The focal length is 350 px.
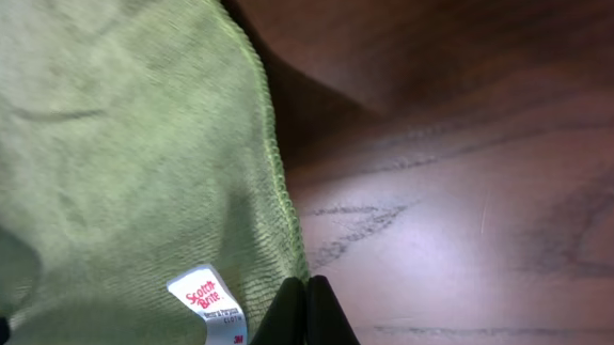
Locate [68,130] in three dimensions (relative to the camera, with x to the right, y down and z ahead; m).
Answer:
(-0.125, -0.022, 0.180)

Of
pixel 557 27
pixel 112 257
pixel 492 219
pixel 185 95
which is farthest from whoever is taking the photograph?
pixel 112 257

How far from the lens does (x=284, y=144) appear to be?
0.455ft

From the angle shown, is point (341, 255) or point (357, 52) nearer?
point (357, 52)

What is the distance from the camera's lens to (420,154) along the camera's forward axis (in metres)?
0.122

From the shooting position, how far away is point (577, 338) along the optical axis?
0.418ft

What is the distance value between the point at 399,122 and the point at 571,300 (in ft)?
0.290

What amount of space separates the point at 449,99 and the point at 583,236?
6.3 cm

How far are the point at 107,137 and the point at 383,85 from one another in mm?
137

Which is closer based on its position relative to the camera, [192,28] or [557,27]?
[557,27]

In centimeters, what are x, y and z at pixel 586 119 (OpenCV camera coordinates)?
(8.2, -1.6, 10.2)

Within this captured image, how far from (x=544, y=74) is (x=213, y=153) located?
121 millimetres

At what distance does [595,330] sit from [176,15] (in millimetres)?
194

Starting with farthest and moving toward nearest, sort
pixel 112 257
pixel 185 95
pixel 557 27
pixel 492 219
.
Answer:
1. pixel 112 257
2. pixel 185 95
3. pixel 492 219
4. pixel 557 27

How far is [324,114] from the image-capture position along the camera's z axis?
0.422 feet

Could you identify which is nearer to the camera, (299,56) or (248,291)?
(299,56)

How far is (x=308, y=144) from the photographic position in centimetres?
13.5

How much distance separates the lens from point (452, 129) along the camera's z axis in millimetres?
115

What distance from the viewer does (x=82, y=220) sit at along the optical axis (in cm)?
20.3

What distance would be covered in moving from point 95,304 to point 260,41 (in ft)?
0.637

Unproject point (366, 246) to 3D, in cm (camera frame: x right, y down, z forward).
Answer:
(2.5, 3.0, 14.3)

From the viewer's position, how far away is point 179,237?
172 mm

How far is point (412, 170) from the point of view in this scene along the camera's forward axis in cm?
12.5
